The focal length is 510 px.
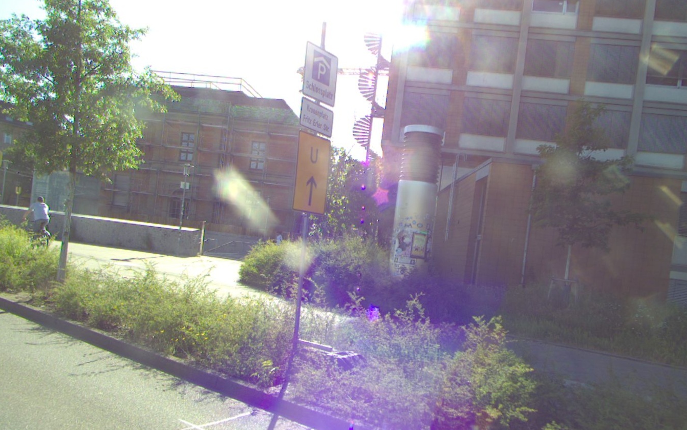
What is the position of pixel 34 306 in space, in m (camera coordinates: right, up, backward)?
(-4.93, -1.41, -8.11)

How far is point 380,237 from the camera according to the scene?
2911 centimetres

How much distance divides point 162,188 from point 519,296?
3698 centimetres

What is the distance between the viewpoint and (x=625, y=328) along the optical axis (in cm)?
1042

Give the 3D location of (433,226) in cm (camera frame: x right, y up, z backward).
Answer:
(214, -27, -1197)

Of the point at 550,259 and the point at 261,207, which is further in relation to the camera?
the point at 261,207

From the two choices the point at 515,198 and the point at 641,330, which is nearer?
the point at 641,330

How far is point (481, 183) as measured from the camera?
20727 millimetres

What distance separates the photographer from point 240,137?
147 feet

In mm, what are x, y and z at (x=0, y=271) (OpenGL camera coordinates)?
(-6076, -972, -9075)

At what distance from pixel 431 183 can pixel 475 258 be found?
31.3ft

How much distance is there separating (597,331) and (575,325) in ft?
1.85

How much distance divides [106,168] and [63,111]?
4.03 ft

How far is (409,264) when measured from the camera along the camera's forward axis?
11645mm

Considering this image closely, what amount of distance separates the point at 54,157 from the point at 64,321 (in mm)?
3192

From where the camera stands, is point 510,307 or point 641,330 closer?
point 641,330

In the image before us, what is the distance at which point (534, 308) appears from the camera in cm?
1311

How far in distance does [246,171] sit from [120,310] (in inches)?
1500

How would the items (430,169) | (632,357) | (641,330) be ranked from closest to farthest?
(632,357) → (641,330) → (430,169)

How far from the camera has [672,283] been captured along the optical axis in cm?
1688

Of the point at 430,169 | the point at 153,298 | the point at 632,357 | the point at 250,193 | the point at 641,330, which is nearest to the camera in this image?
the point at 153,298

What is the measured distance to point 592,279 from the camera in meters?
17.3

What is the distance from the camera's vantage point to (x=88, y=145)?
9.04 meters
